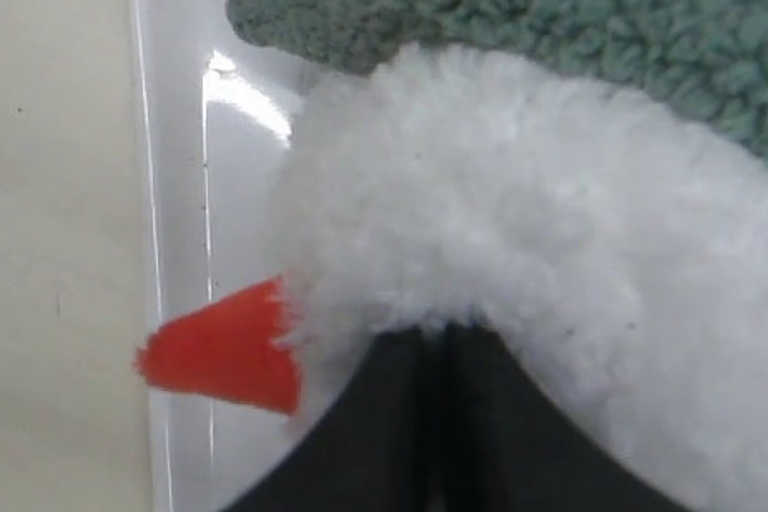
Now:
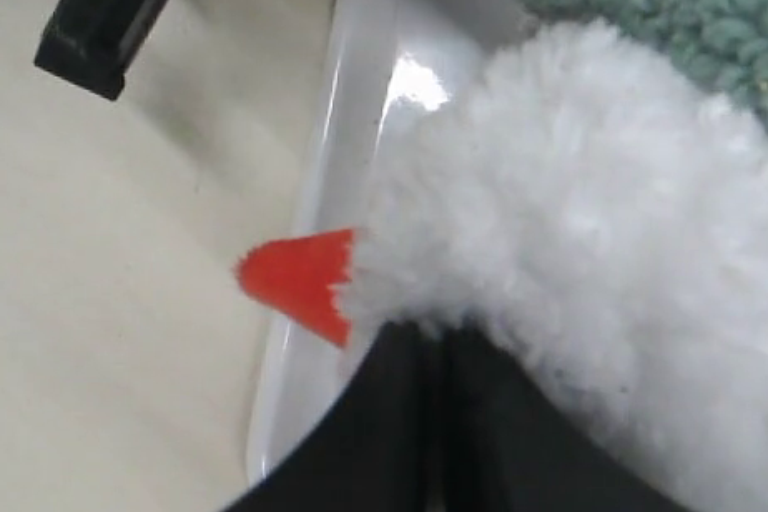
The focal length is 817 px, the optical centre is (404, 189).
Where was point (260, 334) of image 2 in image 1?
[143, 434]
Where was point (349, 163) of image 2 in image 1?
[186, 251]
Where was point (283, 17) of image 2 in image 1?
[92, 137]
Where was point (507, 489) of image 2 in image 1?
on the gripper
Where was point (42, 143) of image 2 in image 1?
out of view
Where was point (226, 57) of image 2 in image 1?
[49, 187]
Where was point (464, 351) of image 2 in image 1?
on the gripper
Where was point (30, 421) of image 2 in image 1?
out of view
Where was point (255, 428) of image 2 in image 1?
out of view
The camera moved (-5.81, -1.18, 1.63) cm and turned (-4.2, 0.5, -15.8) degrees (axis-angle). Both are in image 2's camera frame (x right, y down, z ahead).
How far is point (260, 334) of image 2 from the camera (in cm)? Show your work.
Same point in image 1: (143, 434)
Lens distortion: small
With the camera's turn undone = (143, 434) rotated by (4.2, -0.5, 15.8) degrees = (91, 292)
Parallax in x = 91 - 260 = -169 px
Pixels from centre = 91 - 404 = -313 px
Depth = (focal length · move right - pixels from centre · move ahead) / parallax = (817 · (-5.81) - (-313) · 1.63) / (-169) = (-4746.77 - (-510.19)) / (-169) = -4236.58 / (-169) = 25.1 cm
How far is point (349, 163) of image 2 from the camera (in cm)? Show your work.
Same point in image 1: (186, 251)
Lens distortion: small
With the camera's turn undone = (186, 251) rotated by (4.2, -0.5, 15.8) degrees = (178, 129)
Parallax in x = 178 - 349 = -171 px
Pixels from centre = 178 - 404 = -226 px
Depth = (focal length · move right - pixels from centre · move ahead) / parallax = (817 · (-5.81) - (-226) · 1.63) / (-171) = (-4746.77 - (-368.38)) / (-171) = -4378.39 / (-171) = 25.6 cm
